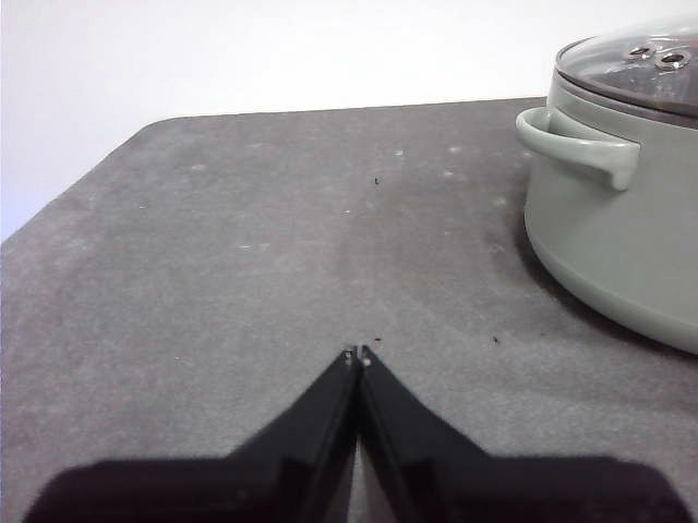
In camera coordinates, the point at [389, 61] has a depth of 74.0 cm.
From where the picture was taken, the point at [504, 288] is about 35.0 cm away.
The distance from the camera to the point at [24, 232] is 47.3 cm.
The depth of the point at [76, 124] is 77.2 cm.
